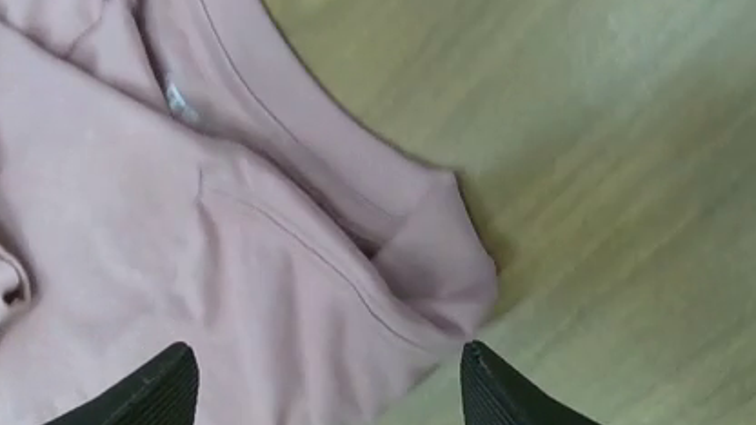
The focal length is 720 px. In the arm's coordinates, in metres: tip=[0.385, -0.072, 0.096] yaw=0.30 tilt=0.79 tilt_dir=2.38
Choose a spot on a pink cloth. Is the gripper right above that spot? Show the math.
Pink cloth: at (104, 171)
Where the gripper would land: (430, 293)
Offset right in the picture ≈ -0.123 m
Offset up in the picture ≈ 0.032 m
Picture right, in the arm's axes = (cos(yaw), sin(yaw)) = (cos(0.30), sin(0.30)) = (0.955, 0.296)
Picture up, in the arm's axes = (-sin(yaw), cos(yaw)) = (-0.296, 0.955)
Move = offset right * picture right + offset up * picture up = -0.123 * (0.955, 0.296) + 0.032 * (-0.296, 0.955) = (-0.127, -0.006) m
Goal = tip + move = (0.385, -0.072) + (-0.127, -0.006) = (0.258, -0.078) m
Length of the move = sqrt((-0.127)^2 + (-0.006)^2) = 0.127 m
Lined up (within 0.02 m)? 0.127 >= 0.02, so no
